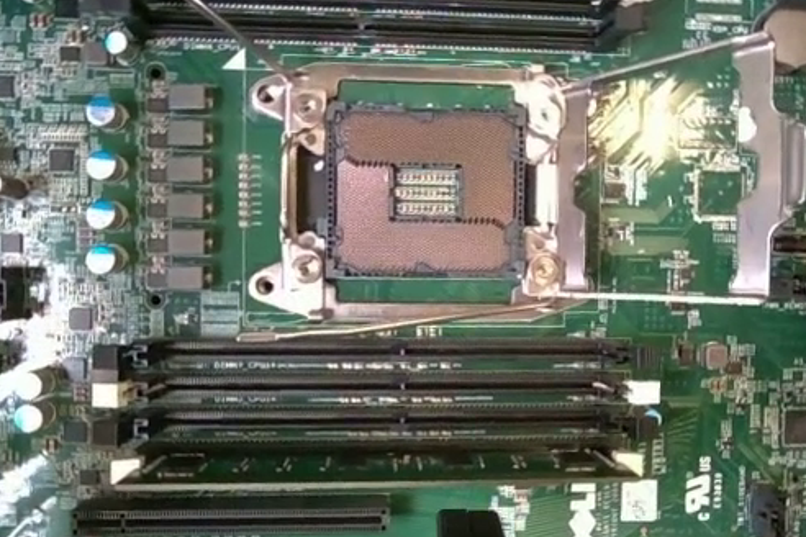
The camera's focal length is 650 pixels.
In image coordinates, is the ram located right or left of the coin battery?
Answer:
left
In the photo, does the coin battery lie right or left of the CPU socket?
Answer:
right
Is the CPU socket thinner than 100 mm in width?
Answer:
yes
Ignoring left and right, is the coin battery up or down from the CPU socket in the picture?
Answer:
up
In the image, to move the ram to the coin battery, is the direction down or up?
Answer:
up
